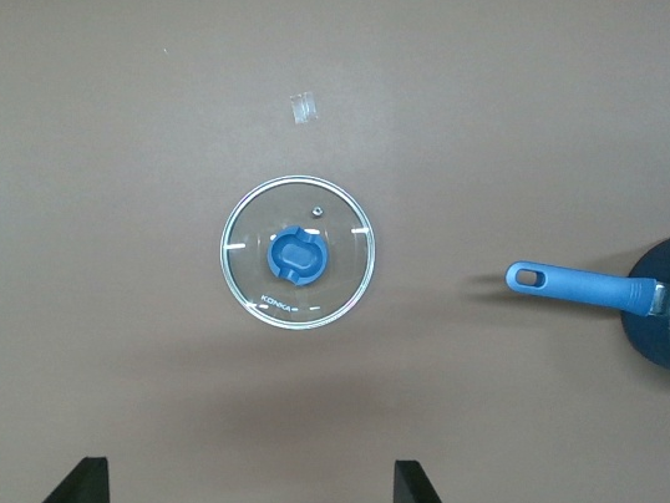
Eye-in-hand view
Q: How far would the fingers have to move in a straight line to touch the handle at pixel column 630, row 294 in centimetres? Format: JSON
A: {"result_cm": 44.9}
